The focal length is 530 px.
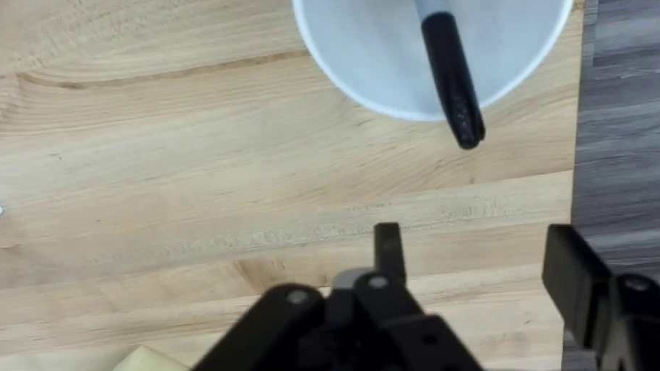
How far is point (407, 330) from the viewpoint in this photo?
3.82 inches

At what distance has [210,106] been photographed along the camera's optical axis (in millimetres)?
326

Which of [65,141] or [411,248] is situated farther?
[411,248]

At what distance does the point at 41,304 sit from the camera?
1.511 ft

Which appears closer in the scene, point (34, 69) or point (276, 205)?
point (34, 69)

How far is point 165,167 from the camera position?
0.36 metres

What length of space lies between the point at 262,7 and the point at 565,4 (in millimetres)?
172

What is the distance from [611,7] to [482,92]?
1120 millimetres

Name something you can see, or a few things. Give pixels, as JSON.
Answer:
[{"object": "marker", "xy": [442, 35]}]

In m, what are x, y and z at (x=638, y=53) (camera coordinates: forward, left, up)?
(1.145, -0.694, 0.298)

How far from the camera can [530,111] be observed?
0.31m

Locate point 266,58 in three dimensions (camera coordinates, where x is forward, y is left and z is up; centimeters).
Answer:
(30.4, 3.5, 7.1)

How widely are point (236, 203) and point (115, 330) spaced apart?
197 mm

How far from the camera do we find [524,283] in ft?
1.32

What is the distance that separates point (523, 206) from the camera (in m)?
0.35

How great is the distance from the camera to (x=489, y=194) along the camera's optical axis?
350 millimetres

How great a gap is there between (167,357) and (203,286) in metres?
0.11

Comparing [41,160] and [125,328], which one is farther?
[125,328]
